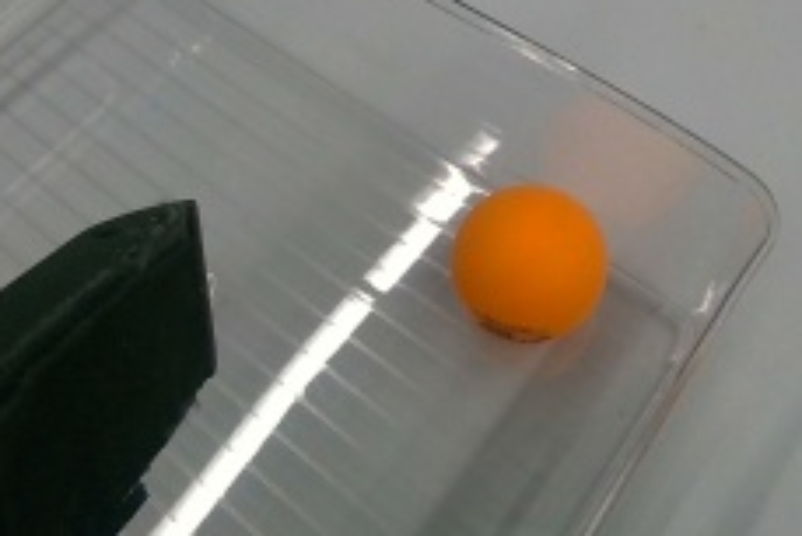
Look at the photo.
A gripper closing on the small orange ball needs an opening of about 3.7cm.
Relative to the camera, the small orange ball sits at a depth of 18.5cm.
